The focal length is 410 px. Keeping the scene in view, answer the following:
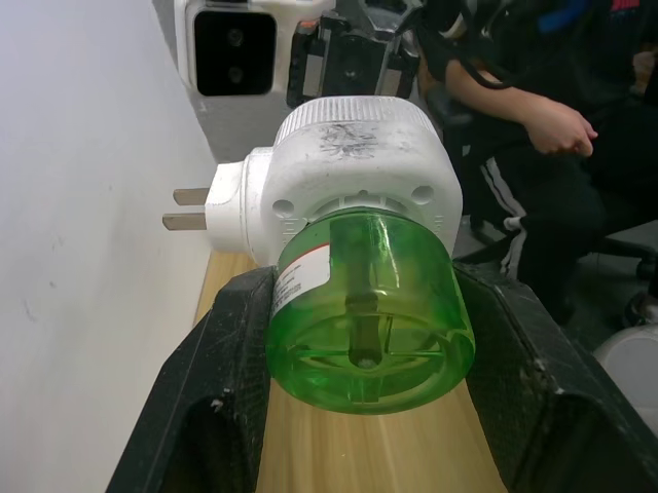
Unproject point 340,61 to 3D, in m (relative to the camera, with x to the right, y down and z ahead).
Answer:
(0.005, -0.082, 0.180)

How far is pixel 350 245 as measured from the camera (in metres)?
0.079

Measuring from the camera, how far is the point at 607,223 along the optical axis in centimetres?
90.2

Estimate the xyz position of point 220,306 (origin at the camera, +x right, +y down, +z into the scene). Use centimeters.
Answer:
(-2.0, 1.1, 7.5)

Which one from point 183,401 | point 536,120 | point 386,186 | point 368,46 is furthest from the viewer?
point 536,120

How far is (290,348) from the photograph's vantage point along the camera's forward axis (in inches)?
3.01

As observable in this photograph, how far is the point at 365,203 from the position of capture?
0.311 ft

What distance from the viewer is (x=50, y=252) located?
293 mm

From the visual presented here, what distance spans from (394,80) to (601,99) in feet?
3.097

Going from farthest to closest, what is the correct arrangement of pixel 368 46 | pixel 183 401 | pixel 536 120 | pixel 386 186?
1. pixel 536 120
2. pixel 368 46
3. pixel 386 186
4. pixel 183 401

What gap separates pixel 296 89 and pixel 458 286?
13.9 centimetres

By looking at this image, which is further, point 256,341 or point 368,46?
point 368,46

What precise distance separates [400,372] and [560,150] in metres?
0.891

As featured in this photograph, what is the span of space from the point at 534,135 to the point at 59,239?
33.06 inches

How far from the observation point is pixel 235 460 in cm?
6.3

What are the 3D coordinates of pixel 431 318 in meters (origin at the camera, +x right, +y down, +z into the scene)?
(0.018, 0.013, 0.071)

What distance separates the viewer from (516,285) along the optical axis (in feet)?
0.256

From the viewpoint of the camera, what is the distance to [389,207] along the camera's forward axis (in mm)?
96

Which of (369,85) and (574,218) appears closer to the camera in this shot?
(369,85)

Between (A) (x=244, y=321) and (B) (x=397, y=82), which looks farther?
(B) (x=397, y=82)

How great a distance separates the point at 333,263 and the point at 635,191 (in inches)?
42.16

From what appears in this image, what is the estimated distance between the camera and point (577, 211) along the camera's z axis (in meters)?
0.849

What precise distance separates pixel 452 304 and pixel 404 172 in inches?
1.29
